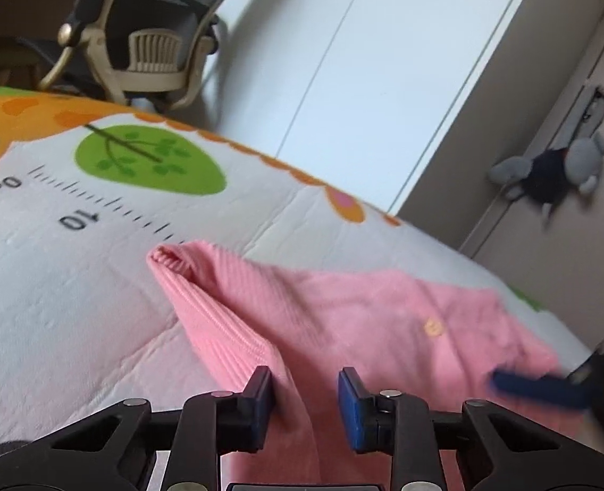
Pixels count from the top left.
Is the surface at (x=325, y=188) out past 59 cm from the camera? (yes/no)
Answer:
No
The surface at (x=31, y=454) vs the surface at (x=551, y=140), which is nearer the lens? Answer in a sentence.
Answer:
The nearer one is the surface at (x=31, y=454).
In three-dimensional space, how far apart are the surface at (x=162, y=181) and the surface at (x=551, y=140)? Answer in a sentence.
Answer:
It comes to 117 cm.
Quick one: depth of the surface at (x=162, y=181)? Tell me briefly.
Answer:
About 35 cm.
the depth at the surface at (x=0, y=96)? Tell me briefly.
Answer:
Close to 37 cm.
